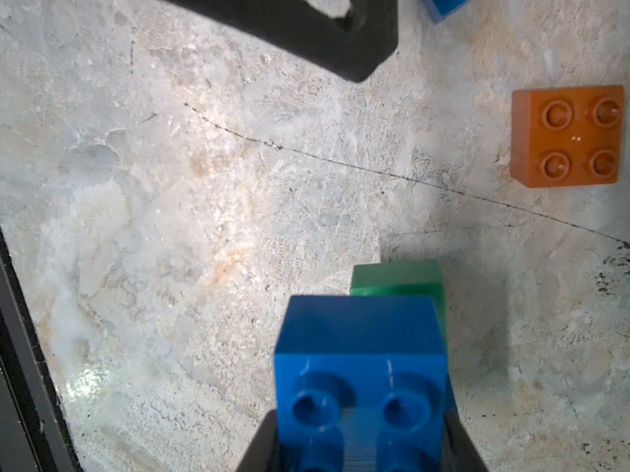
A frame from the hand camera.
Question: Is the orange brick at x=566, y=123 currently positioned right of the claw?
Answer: yes

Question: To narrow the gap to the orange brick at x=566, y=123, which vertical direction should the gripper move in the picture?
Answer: up

